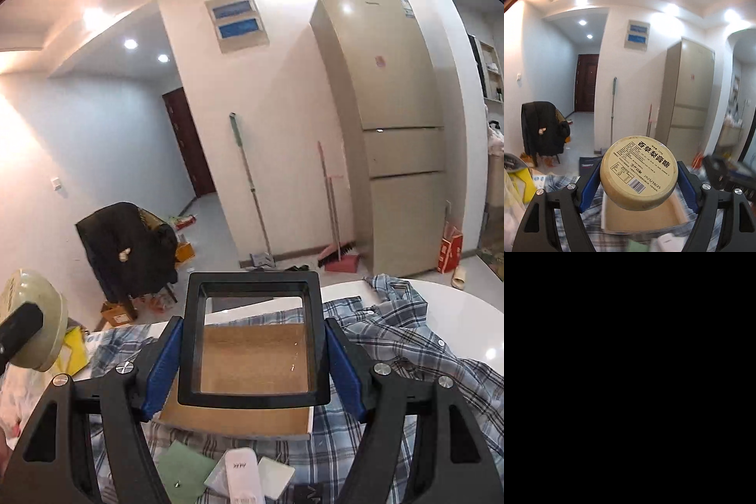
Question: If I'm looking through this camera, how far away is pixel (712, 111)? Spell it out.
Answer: One hundred forty-eight centimetres

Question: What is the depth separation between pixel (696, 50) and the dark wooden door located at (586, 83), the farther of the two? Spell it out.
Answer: Two hundred eighty-five centimetres

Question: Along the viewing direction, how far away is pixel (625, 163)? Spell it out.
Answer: Nine centimetres

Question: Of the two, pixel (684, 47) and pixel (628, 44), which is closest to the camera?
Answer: Pixel (684, 47)

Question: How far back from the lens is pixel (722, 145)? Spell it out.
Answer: One hundred sixty-two centimetres

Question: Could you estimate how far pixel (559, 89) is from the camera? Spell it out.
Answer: Two hundred sixty-nine centimetres

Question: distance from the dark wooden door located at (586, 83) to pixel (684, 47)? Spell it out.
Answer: Three hundred sixty-three centimetres

